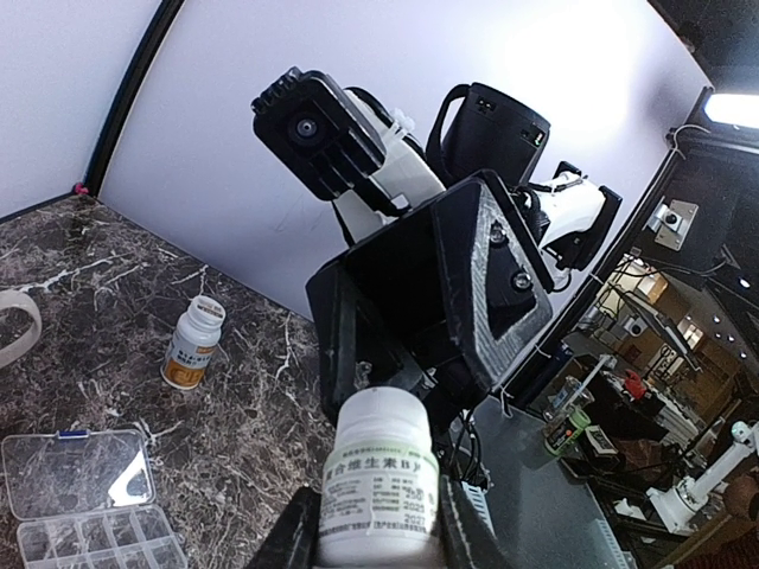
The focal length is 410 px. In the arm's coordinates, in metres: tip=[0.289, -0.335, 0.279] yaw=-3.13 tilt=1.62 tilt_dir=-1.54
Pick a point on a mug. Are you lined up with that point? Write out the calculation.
Mug: pixel (30, 338)
Where the gripper would land, going straight down: (379, 502)
Offset right in the image: about -0.222 m
Offset up in the image: about 0.155 m
Image right, in the arm's axes = (cos(yaw), sin(yaw)) = (cos(-3.13), sin(-3.13)) = (-1.000, -0.012)
Image up, in the arm's axes = (-sin(yaw), cos(yaw)) = (0.012, -1.000)
Move = offset right * image right + offset up * image up = -0.222 * (-1.000, -0.012) + 0.155 * (0.012, -1.000) = (0.224, -0.152) m
Target = tip + move = (0.289, -0.335) + (0.224, -0.152) = (0.513, -0.487) m
Distance to move = sqrt(0.224^2 + (-0.152)^2) = 0.271 m
Lined up (within 0.02 m)? 0.271 >= 0.02, so no
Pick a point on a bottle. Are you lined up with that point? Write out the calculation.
Bottle: pixel (196, 337)
Where the gripper would land, going straight down: (379, 502)
Offset right in the image: about -0.105 m
Offset up in the image: about 0.282 m
Image right, in the arm's axes = (cos(yaw), sin(yaw)) = (cos(-3.13), sin(-3.13)) = (-1.000, -0.012)
Image up, in the arm's axes = (-sin(yaw), cos(yaw)) = (0.012, -1.000)
Move = offset right * image right + offset up * image up = -0.105 * (-1.000, -0.012) + 0.282 * (0.012, -1.000) = (0.108, -0.281) m
Target = tip + move = (0.289, -0.335) + (0.108, -0.281) = (0.397, -0.616) m
Distance to move = sqrt(0.108^2 + (-0.281)^2) = 0.301 m
Lined up (within 0.02 m)? 0.301 >= 0.02, so no
